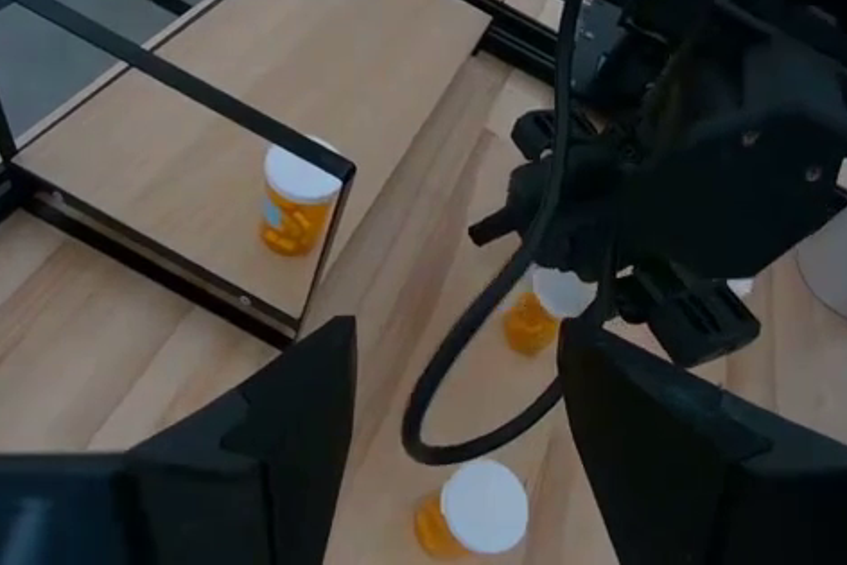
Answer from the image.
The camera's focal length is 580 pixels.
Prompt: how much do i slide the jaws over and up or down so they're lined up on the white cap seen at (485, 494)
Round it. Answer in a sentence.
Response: The move is 1 inch to the right and 6 inches down.

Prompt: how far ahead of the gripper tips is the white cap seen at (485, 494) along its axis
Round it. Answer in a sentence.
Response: I'd say 6 inches.

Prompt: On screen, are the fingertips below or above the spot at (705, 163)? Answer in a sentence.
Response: The fingertips appear below the spot at (705, 163) in the photo.

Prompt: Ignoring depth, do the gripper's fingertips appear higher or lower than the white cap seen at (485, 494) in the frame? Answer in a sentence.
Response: In the frame, the gripper's fingertips appear higher than the white cap seen at (485, 494).

